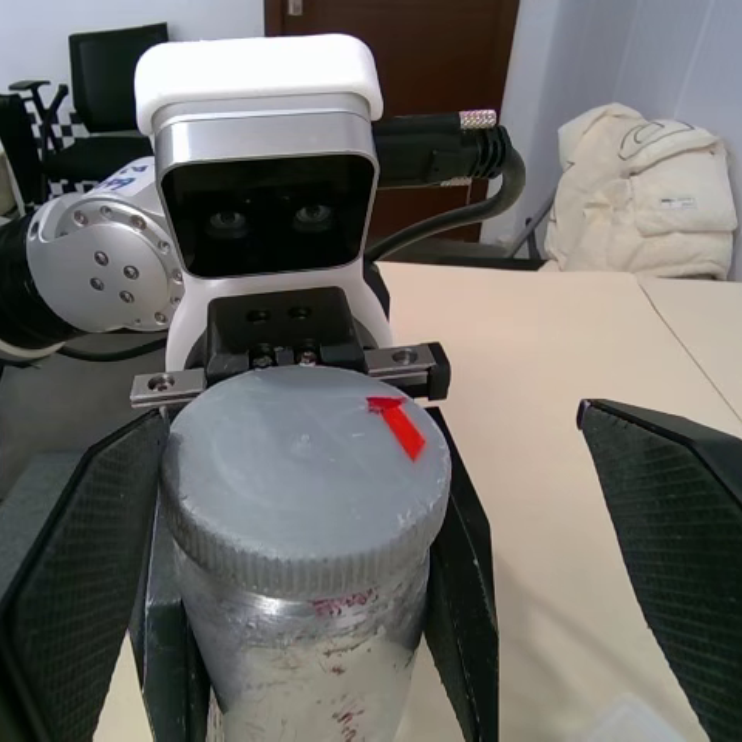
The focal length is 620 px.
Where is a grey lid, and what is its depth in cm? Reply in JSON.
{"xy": [297, 498], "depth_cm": 8.8}
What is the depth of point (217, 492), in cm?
9.0
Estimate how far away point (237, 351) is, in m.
0.137
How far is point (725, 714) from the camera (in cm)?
6.7
